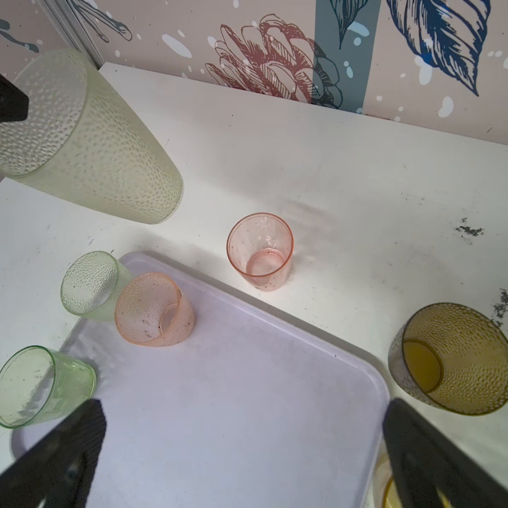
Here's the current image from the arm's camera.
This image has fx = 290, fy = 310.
1. Would a small leftward step of the gripper, as seen by the wrist camera, shrink its side-to-side gap to the dimpled pale green tumbler located at (x=83, y=150)?
yes
2. If you covered the half of the photo that doesn't show the dimpled pale green tumbler located at (x=83, y=150), which half would stay visible, right or left?
left
3. Moving the smooth green tumbler located at (x=43, y=367) and the dimpled pale green tumbler located at (x=83, y=150) only sideways so that one eclipses the other as seen from the camera, which does the eclipsing, the dimpled pale green tumbler located at (x=83, y=150) or the smooth green tumbler located at (x=43, y=367)?
the dimpled pale green tumbler
